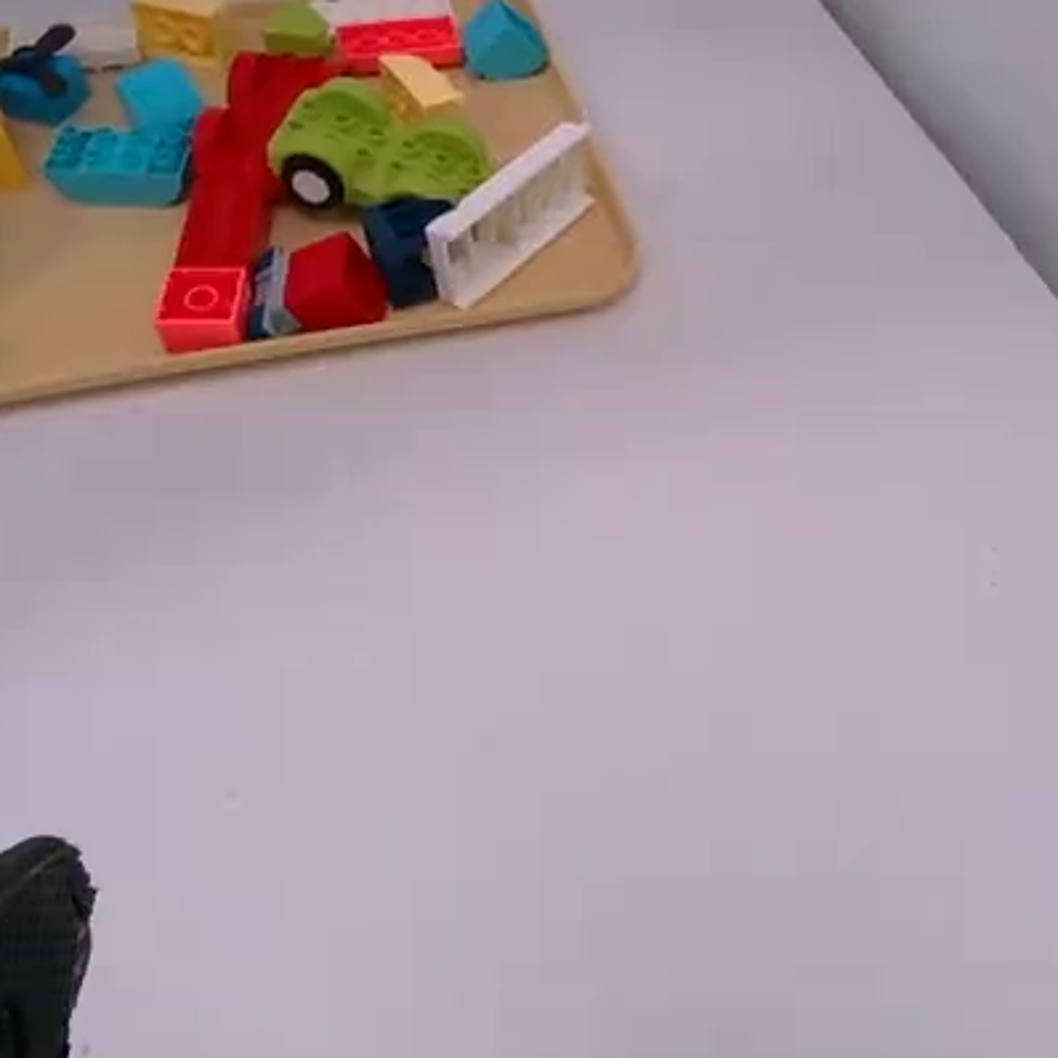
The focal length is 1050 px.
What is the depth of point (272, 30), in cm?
51.9
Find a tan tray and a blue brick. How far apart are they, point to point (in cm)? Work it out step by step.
Tan tray: at (41, 309), depth ≈ 44.6 cm
Blue brick: at (160, 97), depth ≈ 49.3 cm
Offset in the image plane ≈ 11.5 cm
Depth offset = 49.3 − 44.6 = 4.7 cm
Straight-line distance = √(offset in the image plane² + depth offset²) = √(11.5² + 4.7²) = 12.4 cm
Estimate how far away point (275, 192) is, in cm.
47.4
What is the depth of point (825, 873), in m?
0.325
